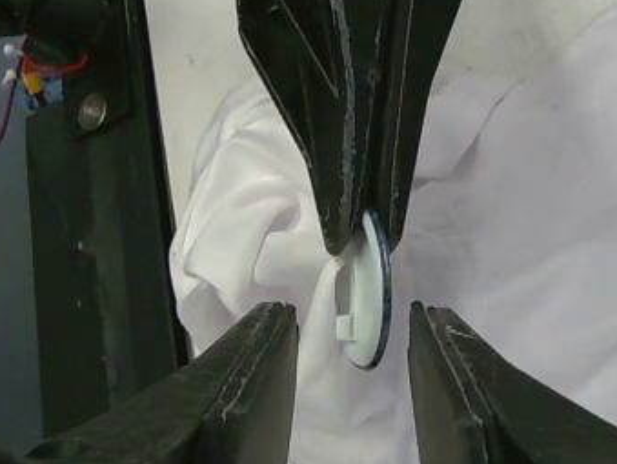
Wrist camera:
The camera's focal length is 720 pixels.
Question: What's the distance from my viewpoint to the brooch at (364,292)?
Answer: 6.8 in

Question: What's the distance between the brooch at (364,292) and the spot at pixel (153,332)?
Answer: 14.0 in

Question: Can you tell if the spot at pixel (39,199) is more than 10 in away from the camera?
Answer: yes

